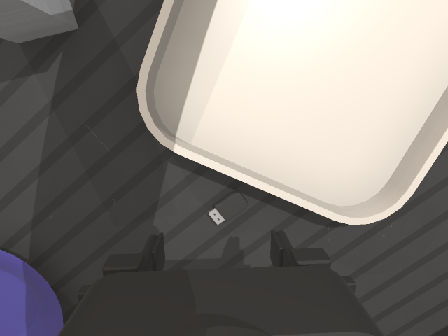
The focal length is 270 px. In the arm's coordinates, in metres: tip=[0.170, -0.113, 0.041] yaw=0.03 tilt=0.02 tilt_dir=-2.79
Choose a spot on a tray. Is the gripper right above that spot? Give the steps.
Tray: at (304, 96)
Where the gripper would land: (218, 198)
Gap right in the image ~ 0.073 m
Gap up in the image ~ 0.090 m
Image right, in the arm's axes = (cos(yaw), sin(yaw)) = (cos(0.03), sin(0.03)) = (1.000, 0.030)
Image up, in the arm's axes = (-sin(yaw), cos(yaw)) = (-0.030, 1.000)
Move = gap right * image right + gap up * image up = 0.073 * (1.000, 0.030) + 0.090 * (-0.030, 1.000) = (0.070, 0.092) m
Target = tip + move = (0.170, -0.113) + (0.070, 0.092) = (0.240, -0.021) m
Length of the move = sqrt(0.070**2 + 0.092**2) = 0.116 m
Lined up (within 0.02 m)? 0.116 >= 0.02, so no
